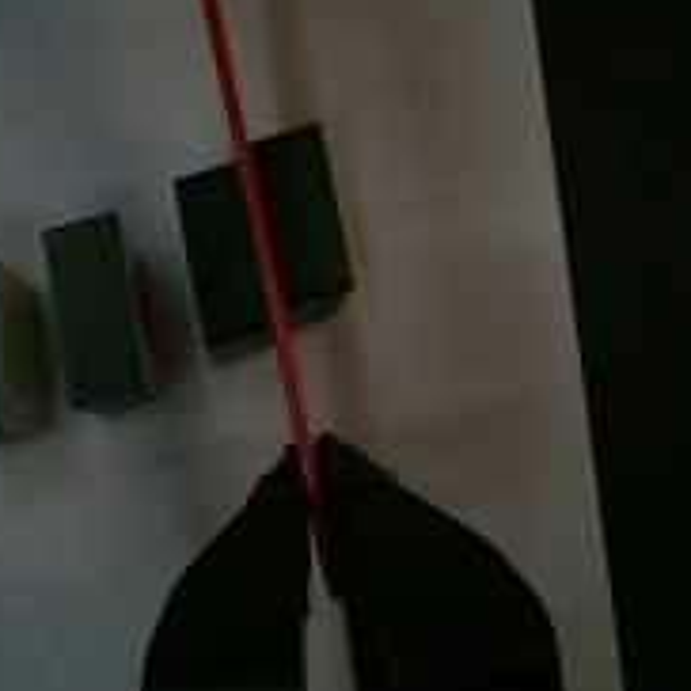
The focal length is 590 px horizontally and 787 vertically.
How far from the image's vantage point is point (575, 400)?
0.637 ft

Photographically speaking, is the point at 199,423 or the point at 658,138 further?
the point at 658,138

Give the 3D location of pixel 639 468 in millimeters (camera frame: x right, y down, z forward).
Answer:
(96, 31, 196)

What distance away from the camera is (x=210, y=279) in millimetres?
141

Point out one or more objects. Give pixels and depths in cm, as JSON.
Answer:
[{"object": "board", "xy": [13, 658], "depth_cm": 16.1}, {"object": "end sushi", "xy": [100, 309], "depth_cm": 14.0}]

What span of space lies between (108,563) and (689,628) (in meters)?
0.187

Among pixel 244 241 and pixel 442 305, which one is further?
pixel 442 305

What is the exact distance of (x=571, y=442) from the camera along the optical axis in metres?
0.193

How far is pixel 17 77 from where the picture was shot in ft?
0.571

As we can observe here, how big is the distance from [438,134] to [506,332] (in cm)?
5.2

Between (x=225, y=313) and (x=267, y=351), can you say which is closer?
(x=225, y=313)

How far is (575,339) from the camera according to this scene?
0.196 meters

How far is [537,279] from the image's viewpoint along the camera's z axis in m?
0.195

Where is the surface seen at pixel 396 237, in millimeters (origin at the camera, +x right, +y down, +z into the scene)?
(16, -25, 189)

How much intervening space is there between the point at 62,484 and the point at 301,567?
0.110 m

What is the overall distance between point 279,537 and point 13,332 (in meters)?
0.100

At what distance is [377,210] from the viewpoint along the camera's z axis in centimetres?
18.8

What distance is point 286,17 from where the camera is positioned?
189mm
